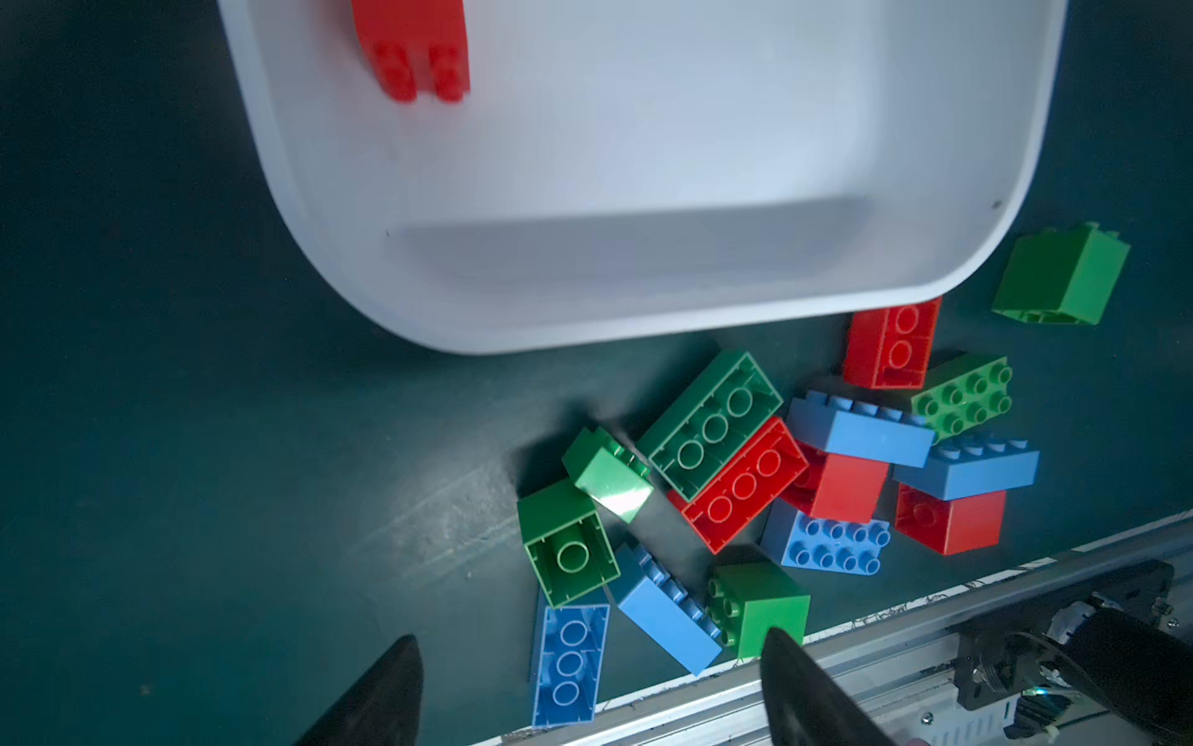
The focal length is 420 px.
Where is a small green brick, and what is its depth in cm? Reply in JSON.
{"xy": [606, 472], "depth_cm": 17.6}
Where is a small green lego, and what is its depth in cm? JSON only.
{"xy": [963, 397], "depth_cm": 22.1}
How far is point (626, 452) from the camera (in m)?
0.183
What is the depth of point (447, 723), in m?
0.222
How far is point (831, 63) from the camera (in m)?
0.184
